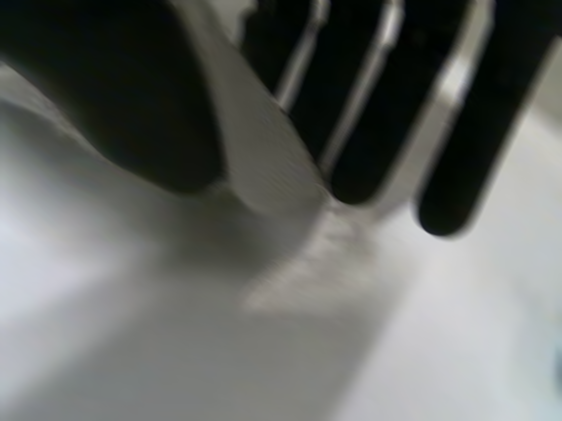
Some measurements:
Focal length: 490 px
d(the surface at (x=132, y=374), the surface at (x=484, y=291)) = 17.2 cm
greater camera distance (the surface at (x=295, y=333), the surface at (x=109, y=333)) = the surface at (x=295, y=333)
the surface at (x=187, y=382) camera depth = 15.3 cm
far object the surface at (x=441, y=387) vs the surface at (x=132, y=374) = the surface at (x=441, y=387)
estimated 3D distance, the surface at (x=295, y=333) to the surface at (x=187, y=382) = 4.4 cm
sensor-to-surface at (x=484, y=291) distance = 23.8 cm
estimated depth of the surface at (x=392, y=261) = 22.3 cm
